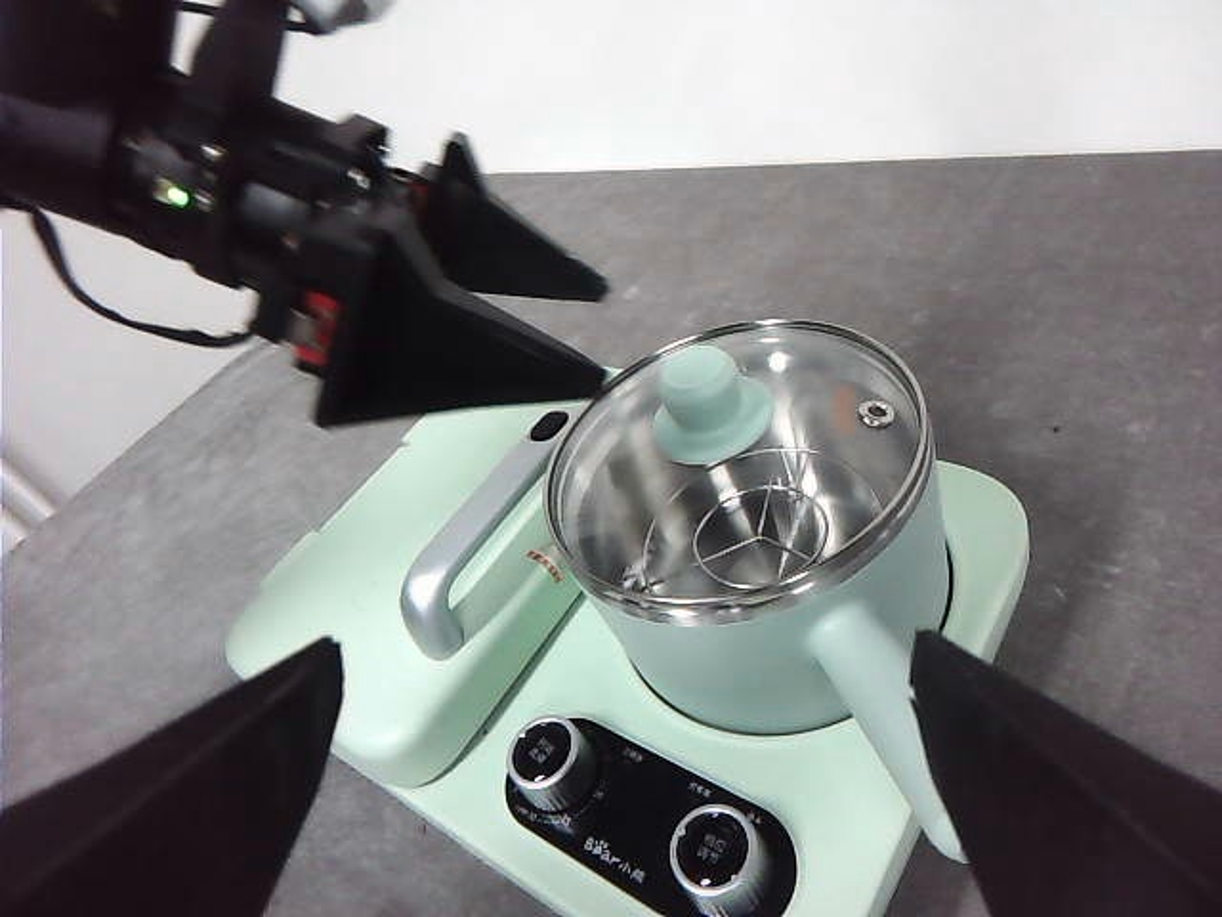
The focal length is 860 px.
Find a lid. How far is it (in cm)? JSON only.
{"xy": [749, 463], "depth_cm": 34.7}
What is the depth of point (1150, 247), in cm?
55.7
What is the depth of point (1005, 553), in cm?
37.3
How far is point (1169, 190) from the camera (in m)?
0.591
